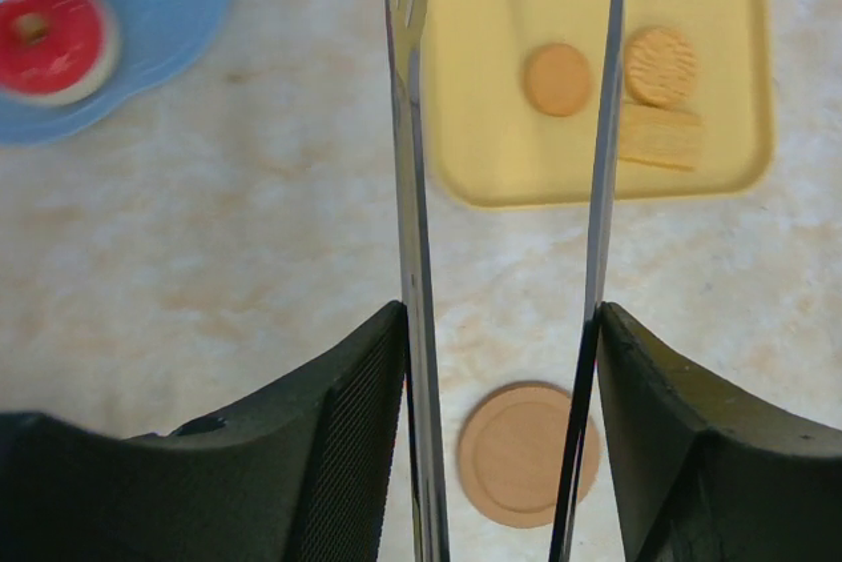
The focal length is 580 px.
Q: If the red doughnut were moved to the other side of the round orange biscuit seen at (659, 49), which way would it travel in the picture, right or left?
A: Right
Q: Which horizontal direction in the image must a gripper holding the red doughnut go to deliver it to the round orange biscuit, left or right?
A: Right
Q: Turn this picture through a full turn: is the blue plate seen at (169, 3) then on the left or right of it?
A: Left
